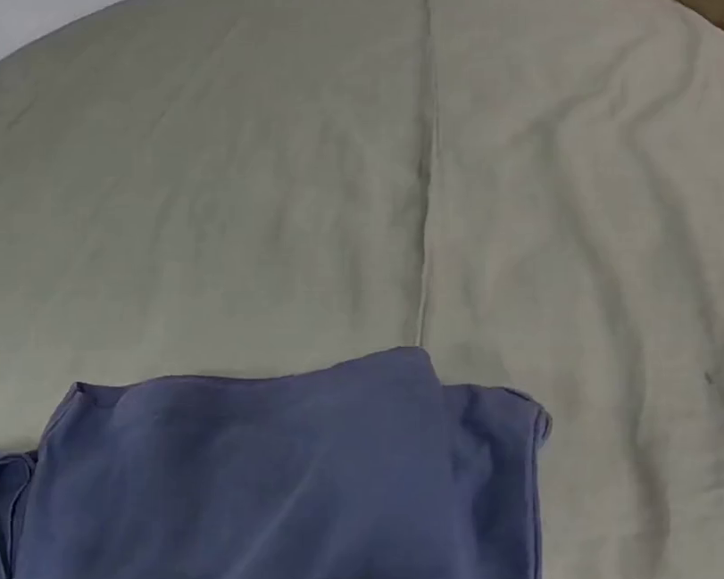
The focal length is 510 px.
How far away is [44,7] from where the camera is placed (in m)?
0.838

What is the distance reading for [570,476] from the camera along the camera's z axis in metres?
0.173

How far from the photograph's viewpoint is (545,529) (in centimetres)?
16.1

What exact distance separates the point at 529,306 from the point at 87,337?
0.737ft

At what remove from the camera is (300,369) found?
8.43 inches

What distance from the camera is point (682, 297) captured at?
0.734 feet

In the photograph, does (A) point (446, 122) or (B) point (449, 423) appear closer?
(B) point (449, 423)

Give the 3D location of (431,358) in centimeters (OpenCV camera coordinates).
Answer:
(3.0, 2.8, 21.3)

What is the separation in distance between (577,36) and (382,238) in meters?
0.339

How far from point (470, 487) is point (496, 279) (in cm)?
10.4

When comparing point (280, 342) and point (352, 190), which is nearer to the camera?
point (280, 342)

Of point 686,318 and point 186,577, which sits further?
point 686,318

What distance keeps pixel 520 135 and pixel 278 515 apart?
27.0 centimetres

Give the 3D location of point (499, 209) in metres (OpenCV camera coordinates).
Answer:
(0.074, -0.044, 0.270)

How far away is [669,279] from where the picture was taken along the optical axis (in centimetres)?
23.1

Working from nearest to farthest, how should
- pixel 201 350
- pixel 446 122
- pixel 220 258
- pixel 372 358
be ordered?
pixel 372 358 → pixel 201 350 → pixel 220 258 → pixel 446 122

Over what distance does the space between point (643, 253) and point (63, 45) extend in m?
0.901

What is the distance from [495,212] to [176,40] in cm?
48.6

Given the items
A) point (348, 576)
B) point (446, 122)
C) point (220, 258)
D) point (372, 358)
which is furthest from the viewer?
point (446, 122)

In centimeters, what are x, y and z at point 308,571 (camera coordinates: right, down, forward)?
(-1.5, 9.1, 14.7)

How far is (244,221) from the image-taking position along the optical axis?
28.8cm

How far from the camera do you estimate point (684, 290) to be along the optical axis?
0.744 ft

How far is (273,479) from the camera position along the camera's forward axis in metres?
0.171
